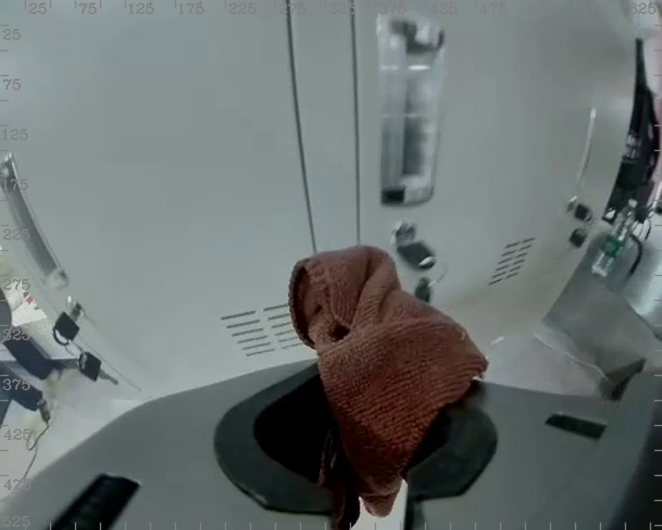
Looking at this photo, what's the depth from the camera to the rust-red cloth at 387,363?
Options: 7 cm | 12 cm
7 cm
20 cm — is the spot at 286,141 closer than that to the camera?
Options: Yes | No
No
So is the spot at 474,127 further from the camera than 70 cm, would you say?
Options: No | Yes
No
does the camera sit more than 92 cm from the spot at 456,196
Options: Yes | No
No
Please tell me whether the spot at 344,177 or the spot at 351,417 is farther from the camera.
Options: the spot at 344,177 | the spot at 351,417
the spot at 344,177
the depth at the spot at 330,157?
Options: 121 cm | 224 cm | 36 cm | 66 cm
36 cm
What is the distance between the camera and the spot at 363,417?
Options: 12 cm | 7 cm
7 cm
